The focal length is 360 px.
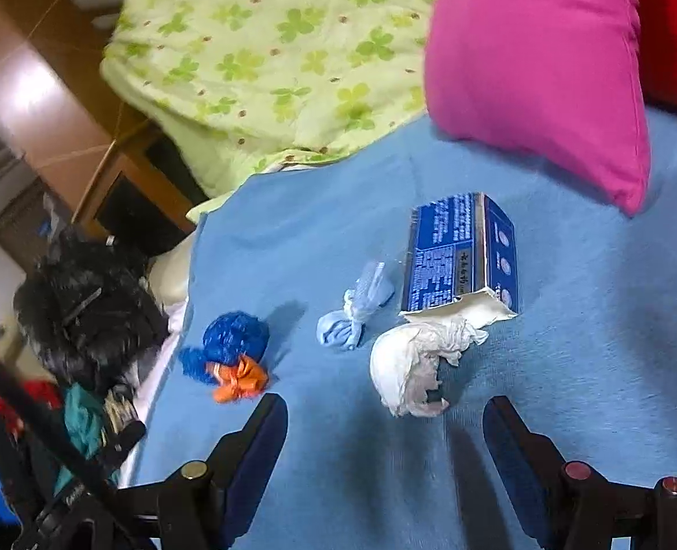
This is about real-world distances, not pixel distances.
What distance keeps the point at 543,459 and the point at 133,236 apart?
1269 mm

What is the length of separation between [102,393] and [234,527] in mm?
782

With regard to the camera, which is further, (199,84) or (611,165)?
(199,84)

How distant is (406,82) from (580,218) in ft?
2.019

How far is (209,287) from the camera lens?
0.663 metres

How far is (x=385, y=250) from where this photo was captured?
0.349m

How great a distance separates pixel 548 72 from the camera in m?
0.190

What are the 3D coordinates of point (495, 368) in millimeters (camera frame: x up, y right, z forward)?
(-54, 92, 190)

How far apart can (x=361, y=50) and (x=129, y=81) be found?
2.360 ft

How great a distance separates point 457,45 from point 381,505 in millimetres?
377

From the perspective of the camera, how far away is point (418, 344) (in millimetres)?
194

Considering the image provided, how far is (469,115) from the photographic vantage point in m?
0.318

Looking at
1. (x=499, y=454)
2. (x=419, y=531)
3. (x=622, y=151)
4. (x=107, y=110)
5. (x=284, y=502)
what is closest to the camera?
(x=499, y=454)

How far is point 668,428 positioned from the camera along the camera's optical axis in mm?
99

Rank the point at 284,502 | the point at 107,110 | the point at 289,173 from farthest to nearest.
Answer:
the point at 107,110 > the point at 289,173 > the point at 284,502

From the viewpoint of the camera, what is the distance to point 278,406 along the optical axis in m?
0.110

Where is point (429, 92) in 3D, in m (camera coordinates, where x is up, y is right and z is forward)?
(0.240, 0.111, 0.409)

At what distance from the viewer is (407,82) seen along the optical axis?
695 millimetres

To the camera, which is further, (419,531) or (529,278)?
(529,278)

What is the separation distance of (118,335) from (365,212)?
2.030 ft

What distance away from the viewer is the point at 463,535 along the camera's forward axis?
134 millimetres

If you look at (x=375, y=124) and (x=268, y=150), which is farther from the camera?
(x=268, y=150)

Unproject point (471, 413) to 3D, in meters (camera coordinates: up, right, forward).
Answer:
(-0.078, 0.075, 0.181)
